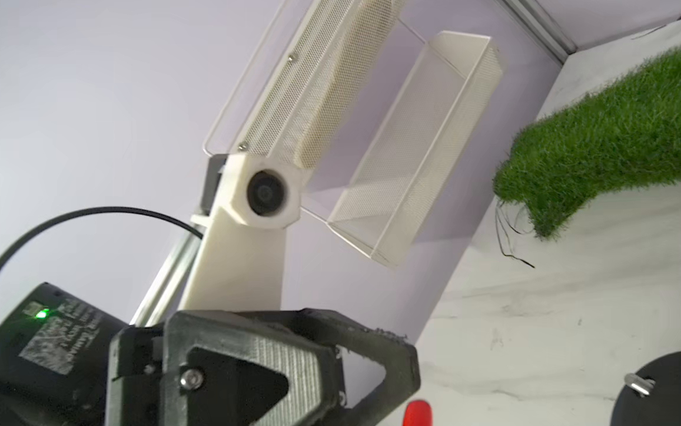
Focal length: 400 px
Which sits further from the lens, the spot at pixel <424, 202> or the spot at pixel <657, 423>?
The spot at pixel <424, 202> is the farther one.
I need the actual distance from the spot at pixel <366, 55> to the spot at pixel <104, 373>, not the on-screen one.
Approximately 43.0 cm.
quick check: the spot at pixel <123, 187> or the spot at pixel <104, 373> closer to cam?
The spot at pixel <104, 373> is closest.
Would you say the spot at pixel <366, 55> sits under 30 cm away from the camera?
No
For this image, is the spot at pixel <440, 20> less than 34 cm away from the camera?
No
What's the distance from my viewpoint to the spot at pixel <522, 92>?
Maybe 71.2 cm.
